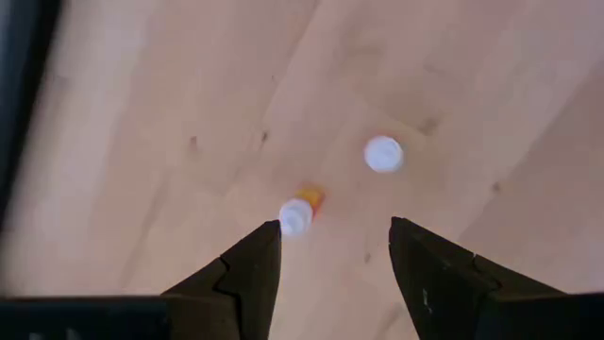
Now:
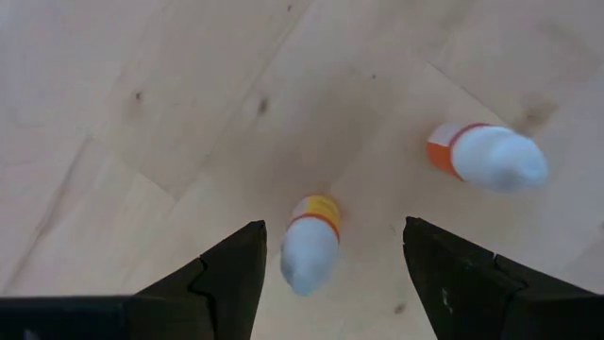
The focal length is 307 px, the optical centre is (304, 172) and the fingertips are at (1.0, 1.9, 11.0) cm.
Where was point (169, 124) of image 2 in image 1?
[212, 154]
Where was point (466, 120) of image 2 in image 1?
[388, 131]
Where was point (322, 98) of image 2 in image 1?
[299, 127]
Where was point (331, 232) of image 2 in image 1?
[311, 211]
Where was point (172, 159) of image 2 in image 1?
[216, 175]
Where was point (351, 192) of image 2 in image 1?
[326, 180]
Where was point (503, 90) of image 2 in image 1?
[407, 108]
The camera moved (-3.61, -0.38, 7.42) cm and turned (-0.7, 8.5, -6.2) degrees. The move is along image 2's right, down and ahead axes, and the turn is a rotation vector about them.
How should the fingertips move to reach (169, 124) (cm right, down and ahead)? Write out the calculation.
In image 1: (212, 154)
Lens distortion: small, but there's too little parallax to triangulate reliably
Estimated depth ≈ 12.8 cm
Right of the camera = (x − centre x) × depth / focal length = (169 − 304) × 12.8 / 307 = -5.6 cm
Down from the camera = (y − centre y) × depth / focal length = (124 − 172) × 12.8 / 307 = -2.0 cm
Offset = (right, down, depth) − fingertips = (-5.6, -2.0, 12.8) − (1.0, 1.9, 11.0) = (-6.6, -3.9, 1.8) cm
Between the fingers? no
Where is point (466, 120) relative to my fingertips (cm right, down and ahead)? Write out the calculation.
In image 1: (388, 131)
Lens distortion: small
Without the rotation = (388, 131) rotated by (0.7, -8.5, 6.2) degrees = (345, 135)
Disparity in x = 345 − 466 = -121 px
Pixels from centre = 345 − 304 = 41 px
Depth = (focal length × move right − pixels from centre × move ahead) / disparity = (307 × (-3.61) − 41 × 7.42) / (-121) = (-1108.27 − 304.22) / (-121) = -1412.49 / (-121) = 11.7 cm
Right of the camera = (x − centre x) × depth / focal length = (466 − 304) × 11.7 / 307 = 6.2 cm
Down from the camera = (y − centre y) × depth / focal length = (120 − 172) × 11.7 / 307 = -2.0 cm
Offset = (right, down, depth) − fingertips = (6.2, -2.0, 11.7) − (1.0, 1.9, 11.0) = (5.2, -3.9, 0.7) cm
Between the fingers? no
